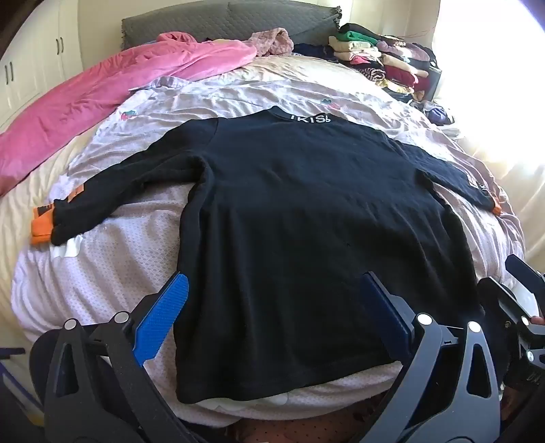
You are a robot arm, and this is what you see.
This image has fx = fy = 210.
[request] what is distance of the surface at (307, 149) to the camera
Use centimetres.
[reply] 32.9
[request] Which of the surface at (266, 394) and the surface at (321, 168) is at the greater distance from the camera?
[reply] surface at (321, 168)
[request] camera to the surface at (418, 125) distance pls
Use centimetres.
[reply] 52.2
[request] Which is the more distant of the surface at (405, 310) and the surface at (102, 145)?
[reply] surface at (102, 145)
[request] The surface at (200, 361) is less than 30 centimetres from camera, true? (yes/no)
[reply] Yes
